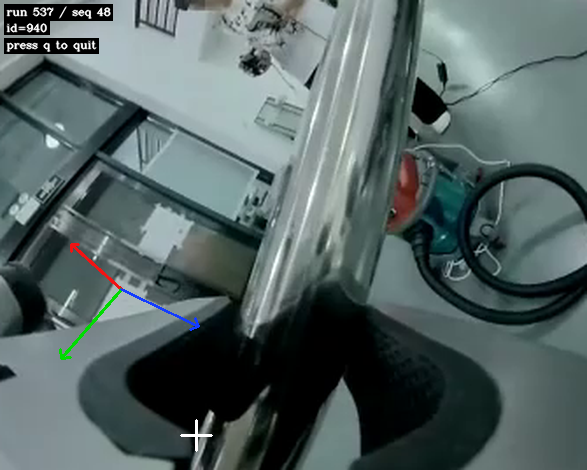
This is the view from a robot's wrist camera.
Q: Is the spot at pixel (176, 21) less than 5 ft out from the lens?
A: no
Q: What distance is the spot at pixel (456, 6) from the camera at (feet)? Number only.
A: 4.8
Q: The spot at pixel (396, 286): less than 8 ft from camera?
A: yes
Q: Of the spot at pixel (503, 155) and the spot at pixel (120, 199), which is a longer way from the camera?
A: spot at pixel (120, 199)
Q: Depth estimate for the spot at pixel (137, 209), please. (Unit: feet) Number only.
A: 9.0
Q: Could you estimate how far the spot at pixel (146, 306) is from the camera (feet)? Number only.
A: 8.1
